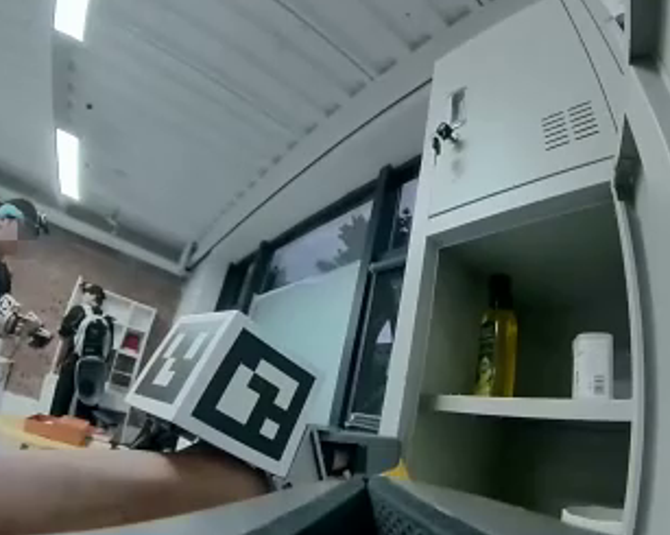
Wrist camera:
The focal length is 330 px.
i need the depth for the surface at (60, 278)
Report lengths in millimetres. It's about 3606 millimetres away.
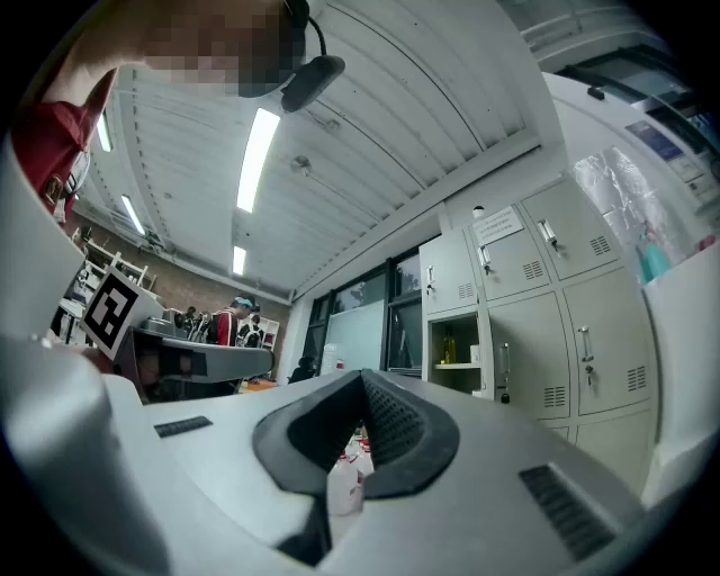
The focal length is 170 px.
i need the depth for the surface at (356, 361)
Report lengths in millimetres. It's about 2329 millimetres away.
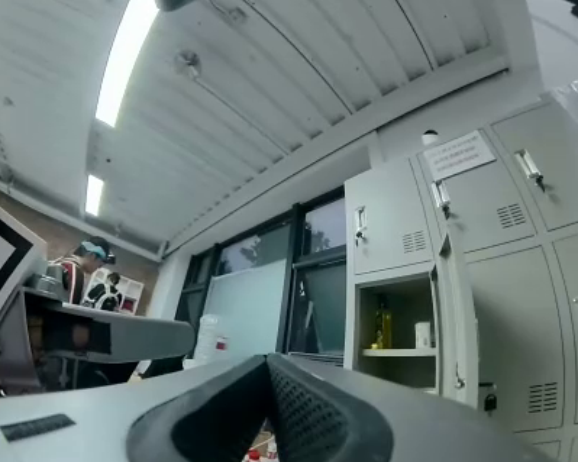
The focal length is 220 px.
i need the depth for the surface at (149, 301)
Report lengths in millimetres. It's about 3682 millimetres away.
